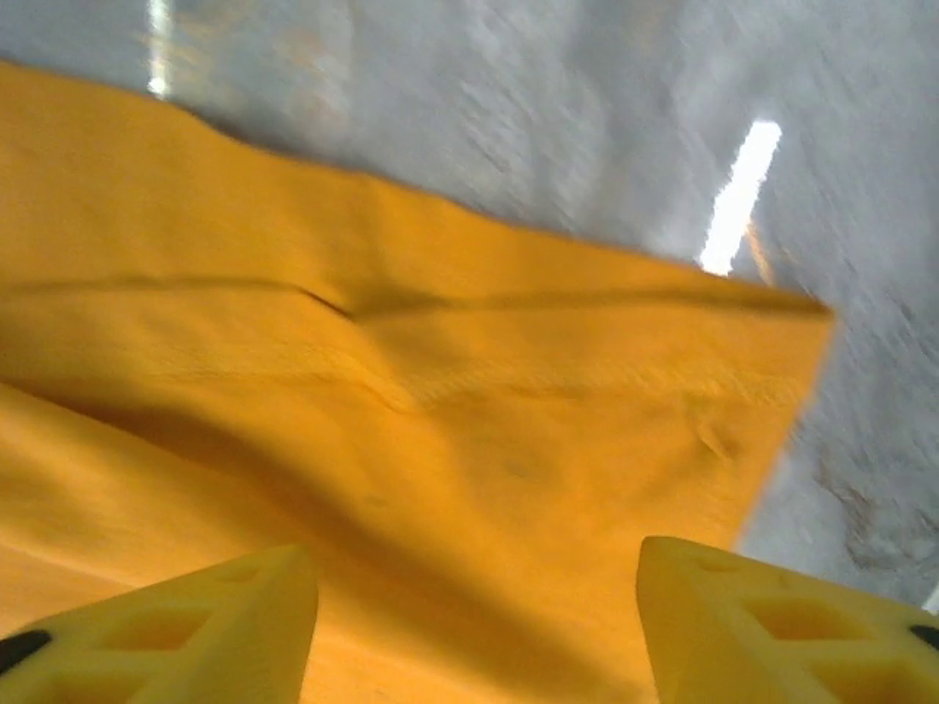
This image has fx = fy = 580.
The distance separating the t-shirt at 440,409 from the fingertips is 5.3 cm.
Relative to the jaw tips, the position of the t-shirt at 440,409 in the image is higher.
